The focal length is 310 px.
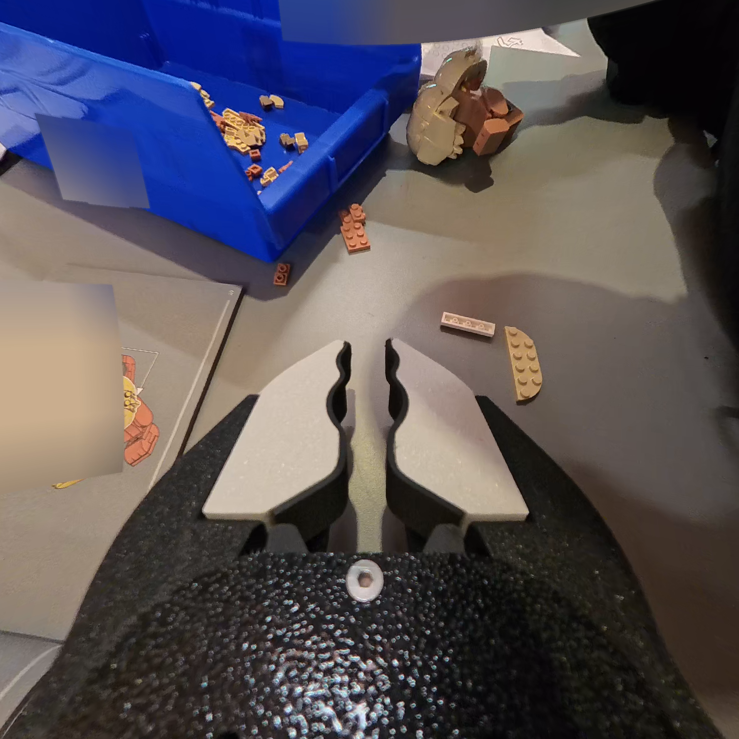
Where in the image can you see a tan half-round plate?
(524,370)

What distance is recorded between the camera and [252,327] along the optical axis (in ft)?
0.626

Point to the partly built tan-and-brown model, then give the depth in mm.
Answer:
[460, 112], 237 mm

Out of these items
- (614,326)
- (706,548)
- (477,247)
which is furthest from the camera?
(477,247)

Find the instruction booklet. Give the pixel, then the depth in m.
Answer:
(180, 360), 0.177 m

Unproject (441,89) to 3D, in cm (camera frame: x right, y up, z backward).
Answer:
(5.2, 20.3, -22.5)

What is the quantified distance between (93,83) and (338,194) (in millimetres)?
147

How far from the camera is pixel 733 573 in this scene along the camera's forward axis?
13.8 centimetres

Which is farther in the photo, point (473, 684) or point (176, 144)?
point (176, 144)

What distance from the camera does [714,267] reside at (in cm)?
21.8

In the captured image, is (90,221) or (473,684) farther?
(90,221)

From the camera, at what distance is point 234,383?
17.5 centimetres

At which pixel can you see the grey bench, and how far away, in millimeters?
[520,239], 228 millimeters

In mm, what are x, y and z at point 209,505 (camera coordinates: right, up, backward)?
(-33, -28, -64)

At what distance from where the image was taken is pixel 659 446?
163 millimetres

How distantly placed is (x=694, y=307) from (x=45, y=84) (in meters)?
0.389

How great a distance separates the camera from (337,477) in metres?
0.070

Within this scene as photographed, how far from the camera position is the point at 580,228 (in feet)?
0.765

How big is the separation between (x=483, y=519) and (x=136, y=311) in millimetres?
220

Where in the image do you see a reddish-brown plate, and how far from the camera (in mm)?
[356,232], 224 mm

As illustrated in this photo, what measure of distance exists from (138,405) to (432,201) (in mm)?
243

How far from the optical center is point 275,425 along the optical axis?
8.3 centimetres
